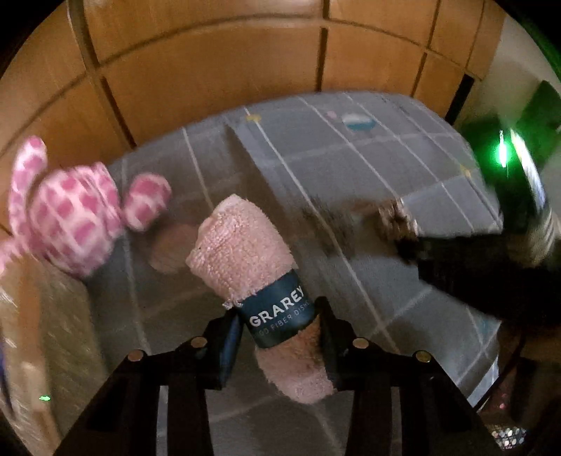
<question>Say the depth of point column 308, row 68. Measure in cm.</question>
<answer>Roughly 30 cm</answer>
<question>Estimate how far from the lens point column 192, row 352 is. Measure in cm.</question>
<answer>Roughly 7 cm</answer>
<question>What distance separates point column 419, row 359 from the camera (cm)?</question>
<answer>Roughly 6 cm</answer>
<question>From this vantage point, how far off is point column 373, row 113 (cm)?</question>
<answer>Roughly 28 cm</answer>
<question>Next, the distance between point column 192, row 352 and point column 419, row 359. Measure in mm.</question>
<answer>Roughly 88 mm</answer>
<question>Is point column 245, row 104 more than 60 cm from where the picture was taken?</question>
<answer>No</answer>
